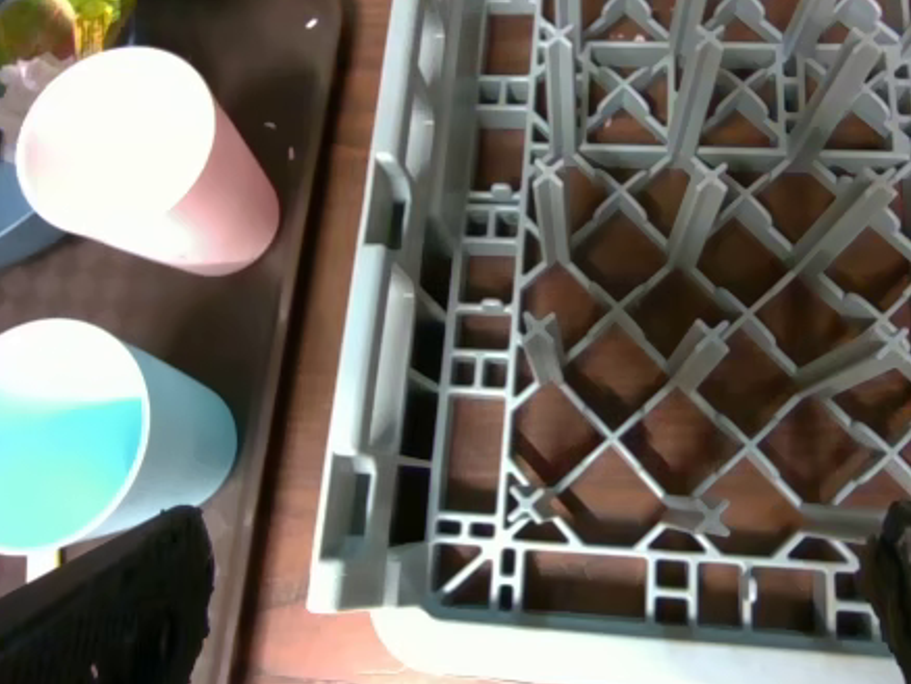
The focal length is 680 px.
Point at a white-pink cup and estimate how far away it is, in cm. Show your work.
Pixel: (142, 173)
Opposite edges: (125, 248), (188, 65)
Span in pixels = sqrt((188 - 125)^2 + (248 - 65)^2) = 194 px
Physical span: about 7.3 cm
Depth = focal length * physical span / span in pixels = 680 * 7.3 / 194 = 25.6 cm
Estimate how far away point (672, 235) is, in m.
0.274
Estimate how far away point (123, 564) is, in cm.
7.7
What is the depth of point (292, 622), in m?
0.281
